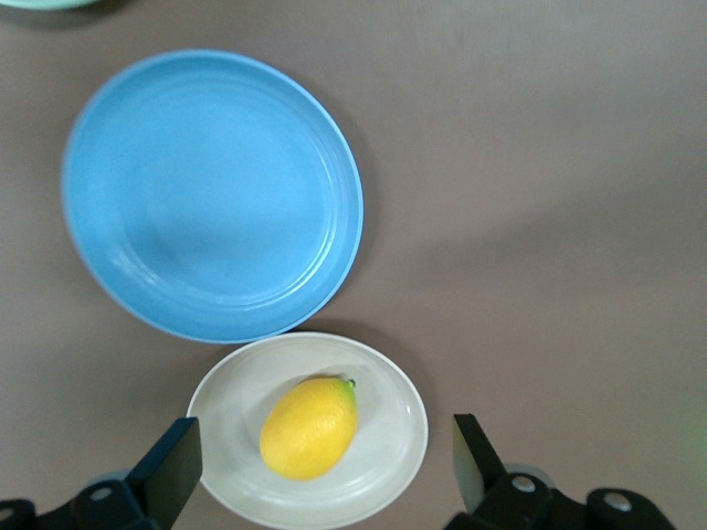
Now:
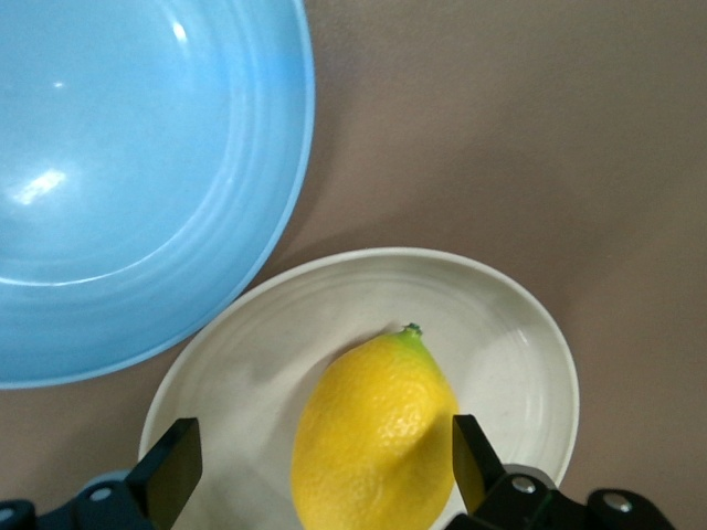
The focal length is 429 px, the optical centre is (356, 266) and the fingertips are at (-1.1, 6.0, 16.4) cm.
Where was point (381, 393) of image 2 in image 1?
[322, 406]
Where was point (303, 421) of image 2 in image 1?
[280, 402]
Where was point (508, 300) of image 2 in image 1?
[407, 389]
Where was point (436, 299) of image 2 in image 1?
[372, 371]
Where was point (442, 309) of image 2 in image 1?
[373, 377]
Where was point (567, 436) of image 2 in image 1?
[411, 472]
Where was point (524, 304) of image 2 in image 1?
[413, 396]
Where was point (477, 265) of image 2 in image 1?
[395, 367]
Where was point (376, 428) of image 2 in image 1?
[313, 420]
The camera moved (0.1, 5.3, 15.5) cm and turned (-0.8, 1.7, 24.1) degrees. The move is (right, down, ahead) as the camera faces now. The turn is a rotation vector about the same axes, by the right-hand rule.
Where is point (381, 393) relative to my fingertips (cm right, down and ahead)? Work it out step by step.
Same point in image 1: (322, 406)
Lens distortion: small, but the shift is too small to rely on once the turn is undone
Estimated depth ≈ 14.9 cm
Right of the camera = (x − centre x) × depth / focal length = (381 − 356) × 14.9 / 429 = 0.9 cm
Down from the camera = (y − centre y) × depth / focal length = (393 − 266) × 14.9 / 429 = 4.4 cm
From the fingertips = (right, down, depth) − fingertips = (0.9, 4.4, 14.9) − (-1.1, 6.0, 16.4) = (2.0, -1.6, -1.5) cm
Between the fingers? maybe
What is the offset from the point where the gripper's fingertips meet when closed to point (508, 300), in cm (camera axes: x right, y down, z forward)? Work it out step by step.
Same point in image 1: (407, 389)
Lens distortion: small
Corrected for the turn = (407, 389) rotated by (0.8, -1.7, -24.1) degrees = (438, 354)
Parallax in x = 438 − 508 = -70 px
Pixels from centre = 438 − 356 = 82 px
Depth = (focal length × move right − pixels from centre × move ahead) / parallax = (429 × 0.1 − 82 × 15.5) / (-70) = (42.9 − 1271) / (-70) = -1228.1 / (-70) = 17.5 cm
Right of the camera = (x − centre x) × depth / focal length = (508 − 356) × 17.5 / 429 = 6.2 cm
Down from the camera = (y − centre y) × depth / focal length = (300 − 266) × 17.5 / 429 = 1.4 cm
From the fingertips = (right, down, depth) − fingertips = (6.2, 1.4, 17.5) − (-1.1, 6.0, 16.4) = (7.3, -4.6, 1.1) cm
Between the fingers? no
